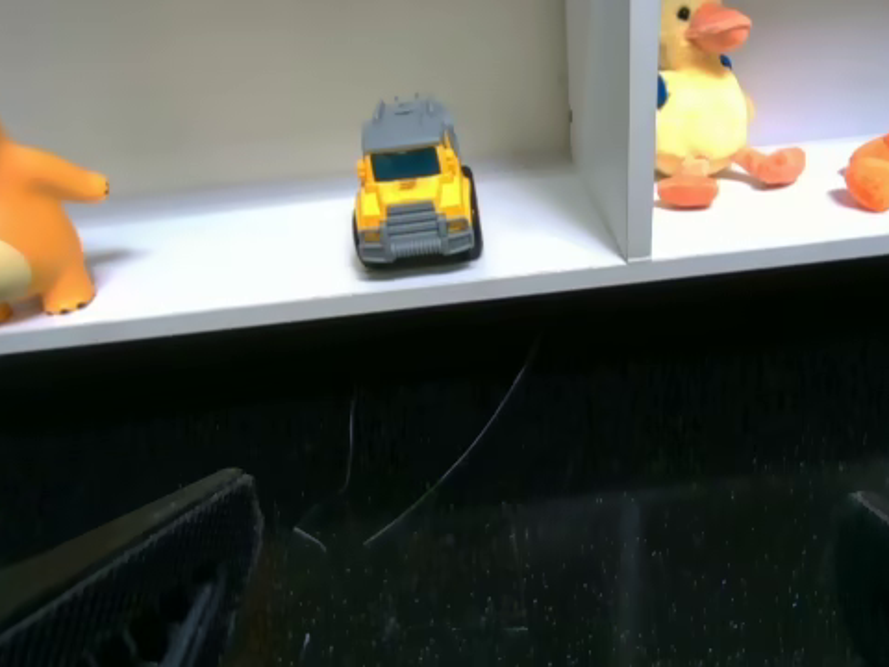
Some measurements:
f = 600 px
<question>How wide does the yellow toy truck measure in cm?</question>
<answer>5.5 centimetres</answer>
<question>depth of the yellow toy truck
Answer in cm.</question>
<answer>28.5 centimetres</answer>
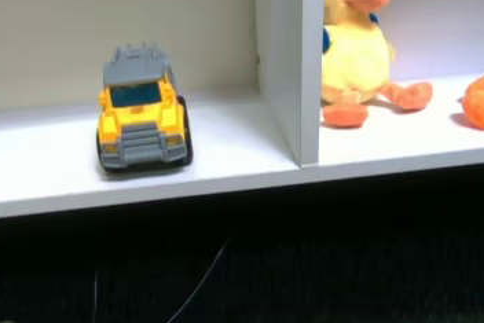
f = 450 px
<question>How wide does the truck measure in cm?</question>
<answer>5.4 centimetres</answer>
<question>depth of the truck
Answer in cm.</question>
<answer>28.6 centimetres</answer>
